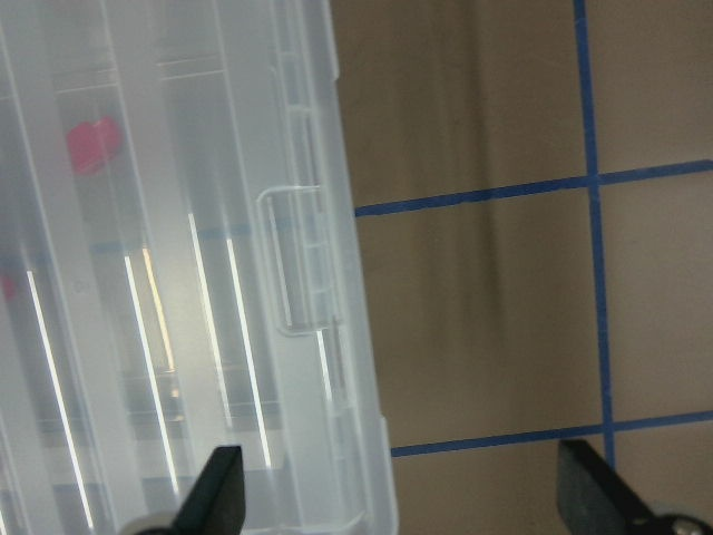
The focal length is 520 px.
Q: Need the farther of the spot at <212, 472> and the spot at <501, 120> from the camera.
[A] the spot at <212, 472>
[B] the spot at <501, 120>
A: B
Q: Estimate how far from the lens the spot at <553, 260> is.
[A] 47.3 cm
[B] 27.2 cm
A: A
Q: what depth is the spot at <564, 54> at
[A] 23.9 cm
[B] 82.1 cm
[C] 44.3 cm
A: C
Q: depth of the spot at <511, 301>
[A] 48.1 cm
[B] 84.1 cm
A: A
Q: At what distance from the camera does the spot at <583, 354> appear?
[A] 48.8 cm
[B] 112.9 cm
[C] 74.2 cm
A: A
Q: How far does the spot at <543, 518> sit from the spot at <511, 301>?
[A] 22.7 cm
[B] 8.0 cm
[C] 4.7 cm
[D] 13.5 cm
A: A
